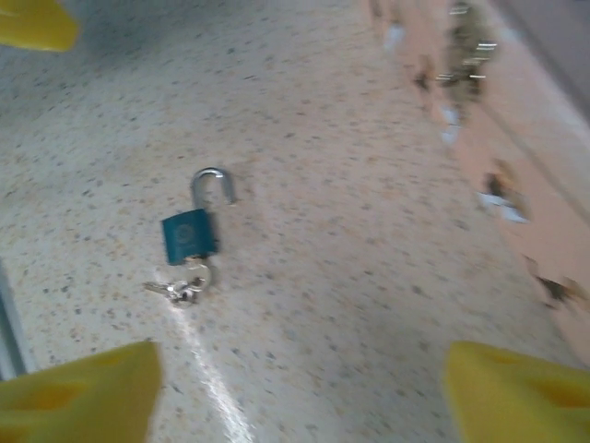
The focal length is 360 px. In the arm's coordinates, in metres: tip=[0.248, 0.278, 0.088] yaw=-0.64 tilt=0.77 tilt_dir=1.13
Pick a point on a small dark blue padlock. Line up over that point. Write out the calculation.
Small dark blue padlock: pixel (189, 234)
Going straight down, the gripper lands at: (332, 348)
Gap right in the picture ~ -0.071 m
Gap up in the picture ~ 0.055 m
Picture right, in the arm's axes = (cos(yaw), sin(yaw)) = (cos(-0.64), sin(-0.64)) = (0.802, -0.597)
Picture up, in the arm's axes = (-sin(yaw), cos(yaw)) = (0.597, 0.802)
Move = gap right * picture right + gap up * picture up = -0.071 * (0.802, -0.597) + 0.055 * (0.597, 0.802) = (-0.024, 0.086) m
Target = tip + move = (0.248, 0.278) + (-0.024, 0.086) = (0.224, 0.364) m
Distance to move = sqrt((-0.024)**2 + 0.086**2) = 0.089 m
Lined up before moving (within 0.02 m)? 0.089 >= 0.02, so no
